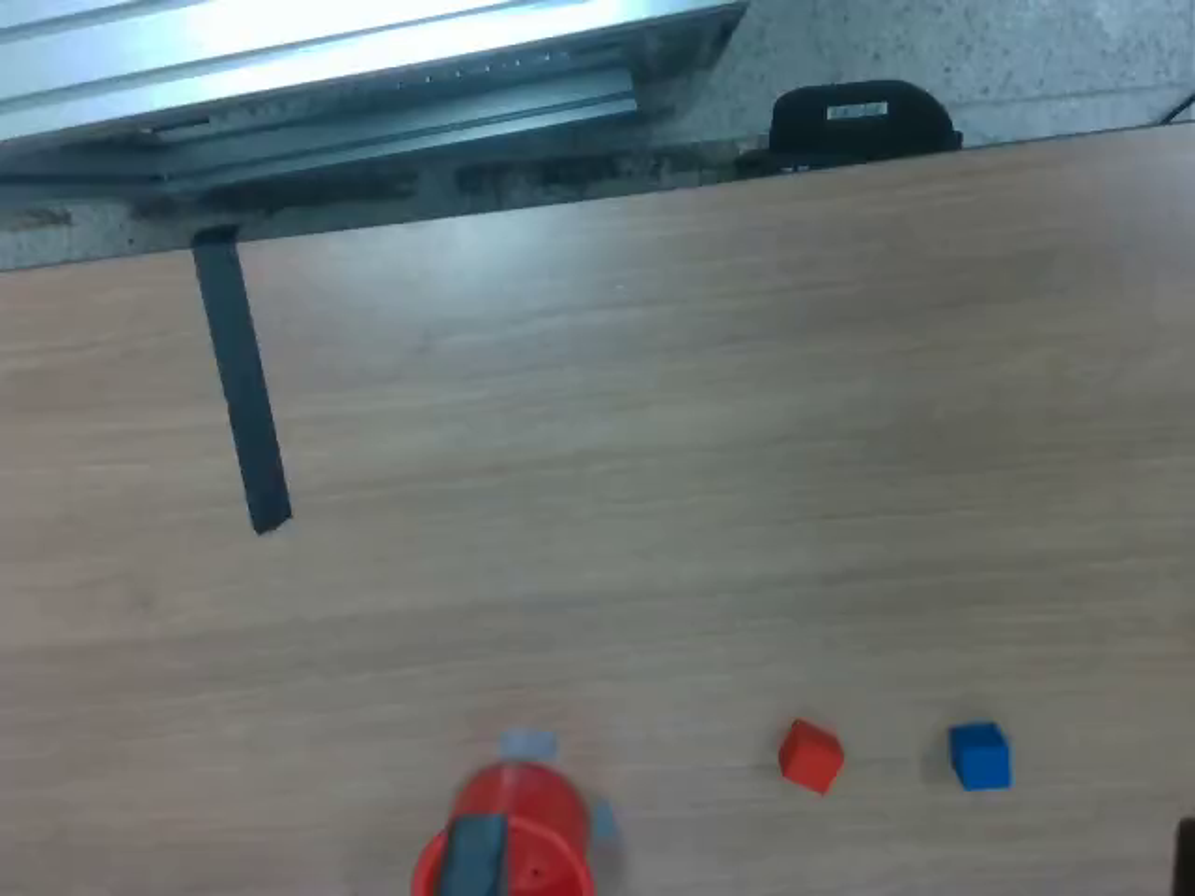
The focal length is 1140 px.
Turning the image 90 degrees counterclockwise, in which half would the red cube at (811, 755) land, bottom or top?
Top
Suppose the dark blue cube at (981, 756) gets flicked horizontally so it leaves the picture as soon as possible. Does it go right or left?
Right
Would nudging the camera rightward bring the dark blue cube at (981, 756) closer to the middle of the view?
Yes
